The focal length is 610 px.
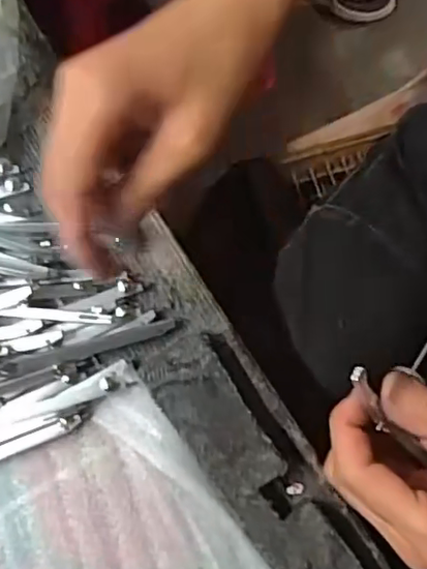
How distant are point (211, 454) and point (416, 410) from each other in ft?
0.324

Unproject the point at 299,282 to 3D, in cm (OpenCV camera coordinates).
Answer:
(5.5, -0.1, 43.1)

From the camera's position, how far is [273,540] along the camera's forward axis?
308mm

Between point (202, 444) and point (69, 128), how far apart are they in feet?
0.566

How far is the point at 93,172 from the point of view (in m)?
0.228

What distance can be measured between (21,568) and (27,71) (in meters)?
0.278

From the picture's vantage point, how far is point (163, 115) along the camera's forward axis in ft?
0.782

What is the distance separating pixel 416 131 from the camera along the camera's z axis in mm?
458

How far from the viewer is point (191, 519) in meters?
0.320

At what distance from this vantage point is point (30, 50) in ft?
1.145

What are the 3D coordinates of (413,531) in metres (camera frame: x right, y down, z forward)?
(0.080, 0.102, 0.267)

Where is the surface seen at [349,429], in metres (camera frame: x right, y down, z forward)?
(0.059, 0.065, 0.286)

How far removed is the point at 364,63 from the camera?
1033 millimetres

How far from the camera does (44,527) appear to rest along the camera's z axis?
1.020 ft

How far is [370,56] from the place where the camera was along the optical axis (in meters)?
1.025
